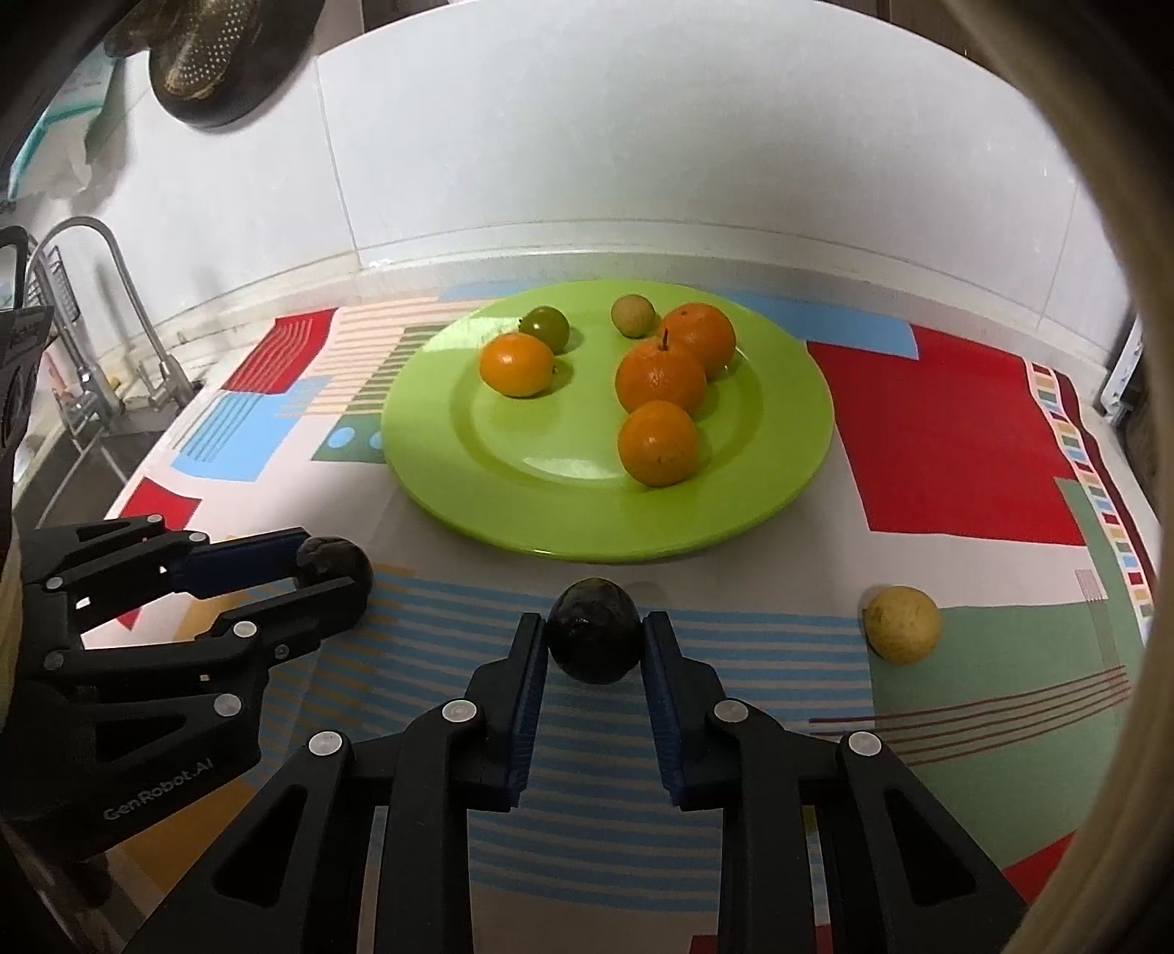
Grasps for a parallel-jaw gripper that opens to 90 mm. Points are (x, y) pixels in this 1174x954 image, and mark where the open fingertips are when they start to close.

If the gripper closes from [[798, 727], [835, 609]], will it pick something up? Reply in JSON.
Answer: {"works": false, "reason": "misses"}

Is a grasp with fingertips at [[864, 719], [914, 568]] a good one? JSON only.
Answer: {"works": true}

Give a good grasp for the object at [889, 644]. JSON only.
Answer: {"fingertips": [[886, 700], [898, 579]]}

